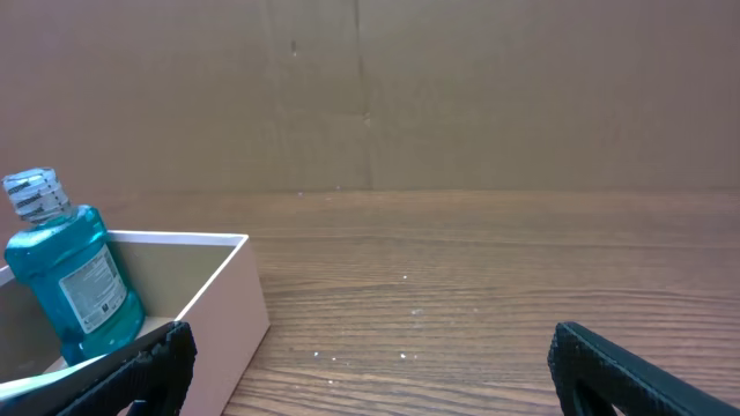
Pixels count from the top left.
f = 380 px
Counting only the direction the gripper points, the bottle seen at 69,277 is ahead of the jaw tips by 0.170 m.
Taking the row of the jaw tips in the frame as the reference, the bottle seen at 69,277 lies above it.
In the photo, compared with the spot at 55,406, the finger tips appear higher.
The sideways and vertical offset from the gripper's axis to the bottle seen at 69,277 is 0.235 m left and 0.102 m down.
